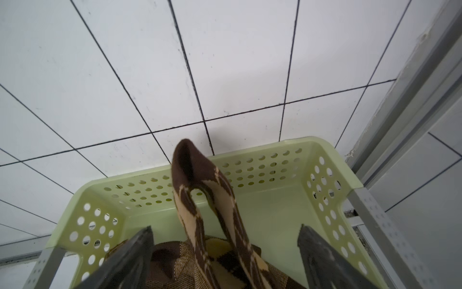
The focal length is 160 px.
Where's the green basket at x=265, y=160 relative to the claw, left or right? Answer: Right
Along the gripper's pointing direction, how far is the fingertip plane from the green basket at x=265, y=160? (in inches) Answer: Approx. 4.2 in
